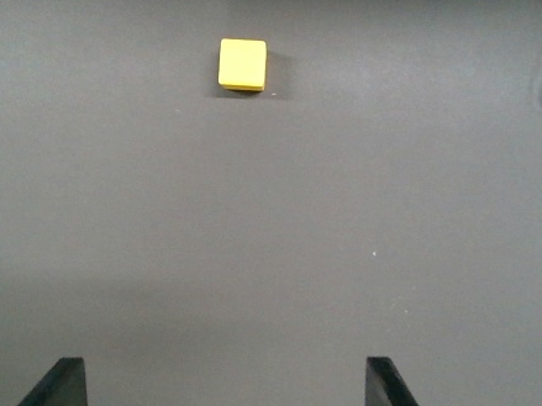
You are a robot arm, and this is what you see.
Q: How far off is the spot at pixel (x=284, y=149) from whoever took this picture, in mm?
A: I'd say 589 mm.
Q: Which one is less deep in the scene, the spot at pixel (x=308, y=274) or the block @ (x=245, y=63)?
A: That's the block @ (x=245, y=63).
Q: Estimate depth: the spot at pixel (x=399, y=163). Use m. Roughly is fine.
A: 0.59 m or so.
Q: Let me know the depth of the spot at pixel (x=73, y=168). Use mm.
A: Around 594 mm.
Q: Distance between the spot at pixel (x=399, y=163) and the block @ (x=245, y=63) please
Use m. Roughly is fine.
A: The distance is about 0.22 m.
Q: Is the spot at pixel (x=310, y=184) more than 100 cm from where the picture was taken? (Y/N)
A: N
